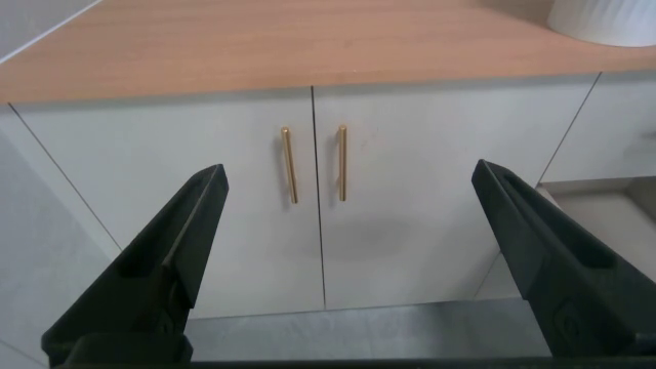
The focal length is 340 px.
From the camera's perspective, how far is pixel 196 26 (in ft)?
1.881

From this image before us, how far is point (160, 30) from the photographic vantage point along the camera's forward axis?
562mm

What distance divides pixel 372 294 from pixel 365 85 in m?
0.605

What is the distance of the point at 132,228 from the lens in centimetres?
60.7

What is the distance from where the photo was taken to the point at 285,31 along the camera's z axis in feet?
1.780

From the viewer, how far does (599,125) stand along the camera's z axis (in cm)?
53.9

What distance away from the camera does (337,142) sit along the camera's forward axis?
0.517 metres

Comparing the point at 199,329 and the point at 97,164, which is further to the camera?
the point at 199,329

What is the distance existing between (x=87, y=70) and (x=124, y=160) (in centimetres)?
13.0

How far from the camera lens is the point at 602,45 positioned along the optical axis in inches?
18.81

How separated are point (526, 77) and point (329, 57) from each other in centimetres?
27.4

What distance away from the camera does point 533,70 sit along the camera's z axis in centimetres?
44.1

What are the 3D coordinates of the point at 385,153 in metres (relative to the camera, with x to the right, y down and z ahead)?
(0.095, -0.055, 0.540)

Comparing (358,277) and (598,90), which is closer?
(598,90)

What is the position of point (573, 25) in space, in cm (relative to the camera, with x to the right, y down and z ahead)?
(36.3, -23.8, 48.8)

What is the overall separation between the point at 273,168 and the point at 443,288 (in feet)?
1.978

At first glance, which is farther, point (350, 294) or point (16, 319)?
point (350, 294)

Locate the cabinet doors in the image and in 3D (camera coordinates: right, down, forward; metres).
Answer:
(312, 185), at (-0.025, -0.004, 0.575)
